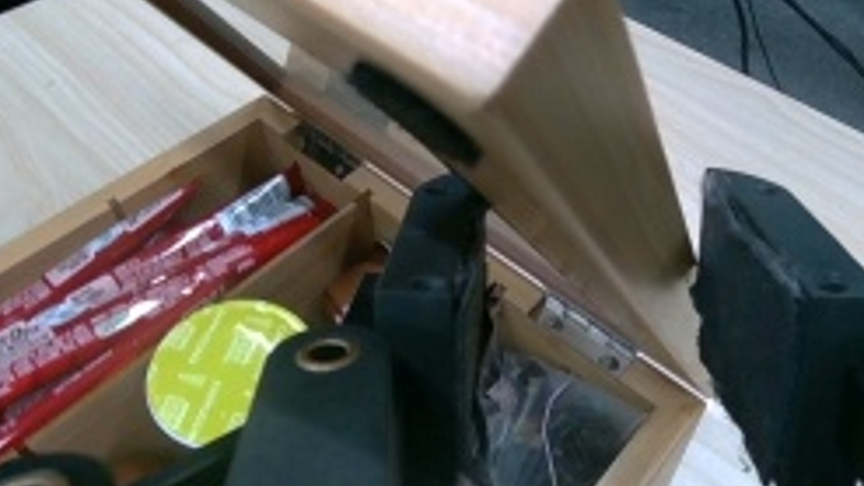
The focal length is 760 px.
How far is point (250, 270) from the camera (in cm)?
28.5
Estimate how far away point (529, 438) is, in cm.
24.4
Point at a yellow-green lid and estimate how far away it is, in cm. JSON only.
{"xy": [211, 354], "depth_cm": 24.7}
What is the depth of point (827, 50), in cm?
155.9
